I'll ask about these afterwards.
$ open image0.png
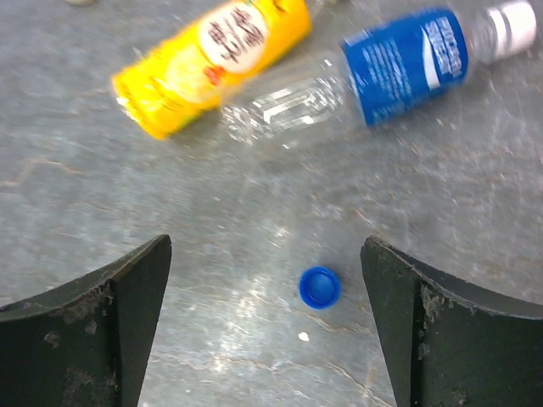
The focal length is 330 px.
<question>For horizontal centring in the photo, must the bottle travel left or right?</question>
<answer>left</answer>
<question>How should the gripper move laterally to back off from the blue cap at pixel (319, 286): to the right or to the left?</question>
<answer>left</answer>
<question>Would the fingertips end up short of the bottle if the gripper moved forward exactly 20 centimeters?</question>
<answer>no</answer>
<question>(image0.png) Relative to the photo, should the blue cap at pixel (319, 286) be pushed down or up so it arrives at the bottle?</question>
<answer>up</answer>
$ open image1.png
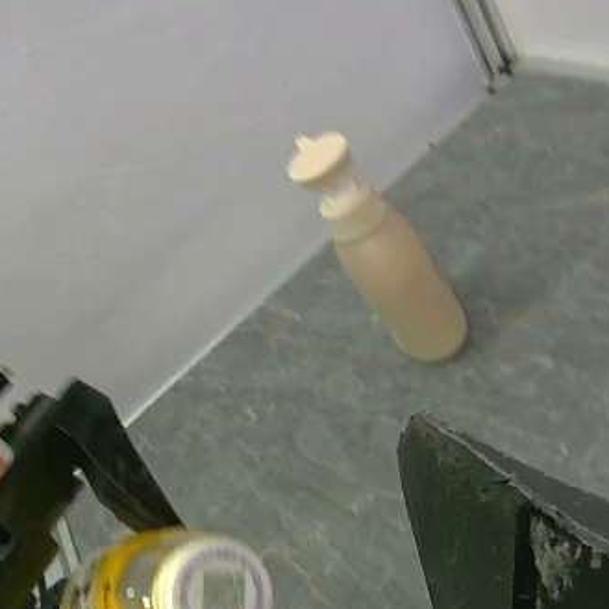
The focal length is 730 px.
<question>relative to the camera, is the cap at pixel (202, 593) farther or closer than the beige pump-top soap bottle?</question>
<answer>closer</answer>
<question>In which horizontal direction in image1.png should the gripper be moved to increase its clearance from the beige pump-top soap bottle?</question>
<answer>left</answer>
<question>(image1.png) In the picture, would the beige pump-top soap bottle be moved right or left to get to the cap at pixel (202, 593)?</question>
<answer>left</answer>
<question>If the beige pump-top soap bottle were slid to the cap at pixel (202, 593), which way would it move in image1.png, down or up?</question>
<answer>down</answer>
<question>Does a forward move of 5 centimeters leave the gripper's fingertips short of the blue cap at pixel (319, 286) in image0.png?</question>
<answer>no</answer>
